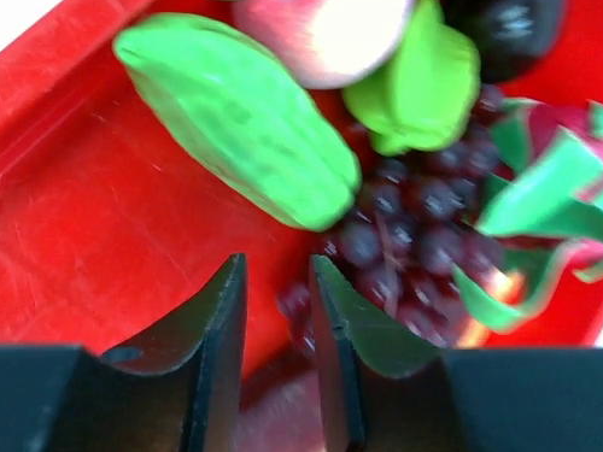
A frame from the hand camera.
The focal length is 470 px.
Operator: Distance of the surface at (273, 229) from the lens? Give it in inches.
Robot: The distance from the camera to the surface at (273, 229) is 9.3 in.
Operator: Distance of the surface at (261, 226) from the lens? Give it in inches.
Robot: The distance from the camera to the surface at (261, 226) is 9.2 in.
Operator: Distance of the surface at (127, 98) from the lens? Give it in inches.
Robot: The distance from the camera to the surface at (127, 98) is 7.6 in.
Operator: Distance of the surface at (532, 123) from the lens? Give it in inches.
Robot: The distance from the camera to the surface at (532, 123) is 9.8 in.
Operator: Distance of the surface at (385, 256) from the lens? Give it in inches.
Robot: The distance from the camera to the surface at (385, 256) is 8.2 in.
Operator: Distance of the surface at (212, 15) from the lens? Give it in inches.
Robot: The distance from the camera to the surface at (212, 15) is 7.6 in.
